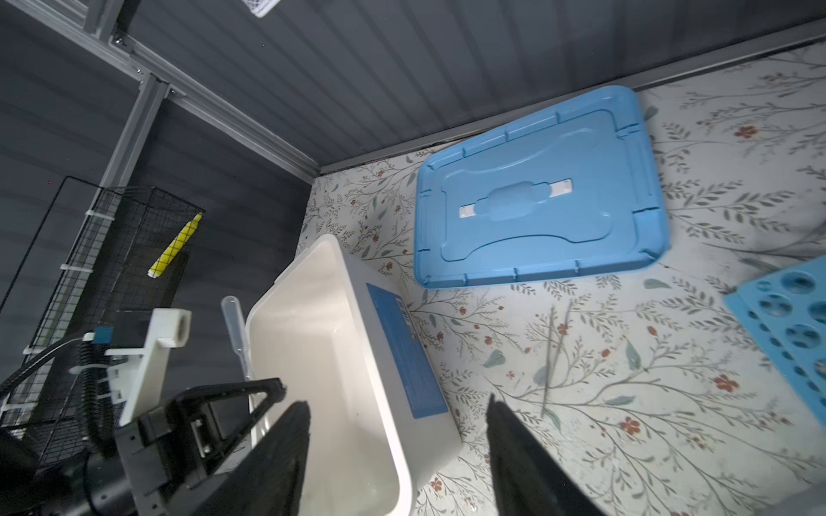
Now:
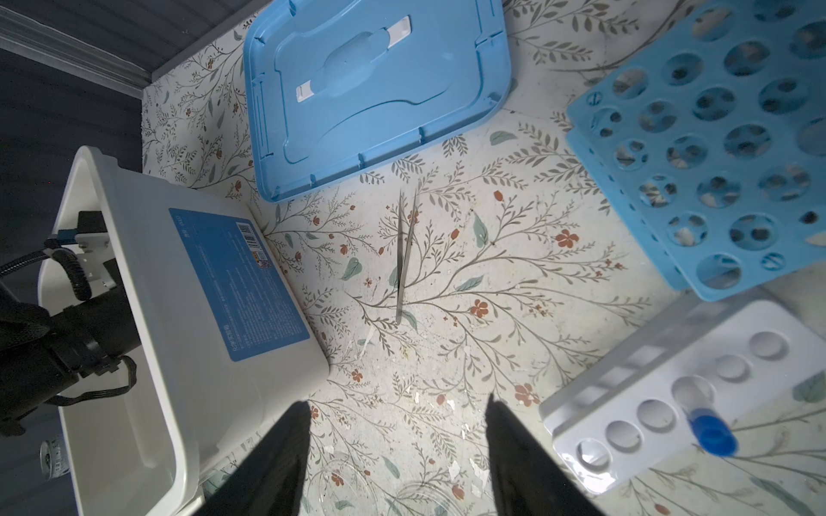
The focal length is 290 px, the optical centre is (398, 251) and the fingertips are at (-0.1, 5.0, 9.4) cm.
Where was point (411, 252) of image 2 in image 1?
[559, 359]
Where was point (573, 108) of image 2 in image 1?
[743, 287]
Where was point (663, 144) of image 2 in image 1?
out of view
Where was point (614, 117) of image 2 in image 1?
[784, 304]
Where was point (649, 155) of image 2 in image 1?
[825, 341]
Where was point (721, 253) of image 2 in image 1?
out of view
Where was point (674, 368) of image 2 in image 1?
out of view
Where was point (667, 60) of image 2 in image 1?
out of view
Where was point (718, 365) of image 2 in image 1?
out of view
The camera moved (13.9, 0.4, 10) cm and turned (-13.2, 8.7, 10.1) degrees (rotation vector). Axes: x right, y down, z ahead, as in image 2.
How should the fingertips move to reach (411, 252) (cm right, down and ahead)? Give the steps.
Match in image 1: (559, 359)
Lens distortion: small
Corrected for the turn = (559, 359) rotated by (13.2, -8.7, -10.1) degrees = (509, 261)
Disparity in x = 509 - 411 = 98 px
Pixels from centre = 509 - 398 = 111 px
Depth = (focal length * move right - pixels from centre * move ahead) / disparity = (290 * 13.9 - 111 * 10) / 98 = (4031 - 1110) / 98 = 2921 / 98 = 29.8 cm
Right of the camera = (x - centre x) * depth / focal length = (411 - 398) * 29.8 / 290 = 1.3 cm
Down from the camera = (y - centre y) * depth / focal length = (252 - 251) * 29.8 / 290 = 0.1 cm
From the fingertips = (right, down, depth) - fingertips = (1.3, 0.1, 29.8) - (-0.1, 5.0, 9.4) = (1.4, -4.9, 20.4) cm
Between the fingers? no
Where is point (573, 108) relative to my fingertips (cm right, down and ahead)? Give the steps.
Match in image 1: (743, 287)
Lens distortion: small
Corrected for the turn = (743, 287) rotated by (13.2, -8.7, -10.1) degrees = (653, 170)
Disparity in x = 653 - 573 = 80 px
Pixels from centre = 653 - 398 = 255 px
Depth = (focal length * move right - pixels from centre * move ahead) / disparity = (290 * 13.9 - 255 * 10) / 80 = (4031 - 2550) / 80 = 1481 / 80 = 18.5 cm
Right of the camera ~ 11.2 cm
Down from the camera ~ -8.6 cm
From the fingertips = (right, down, depth) - fingertips = (11.2, -8.6, 18.5) - (-0.1, 5.0, 9.4) = (11.3, -13.6, 9.1) cm
Between the fingers? no
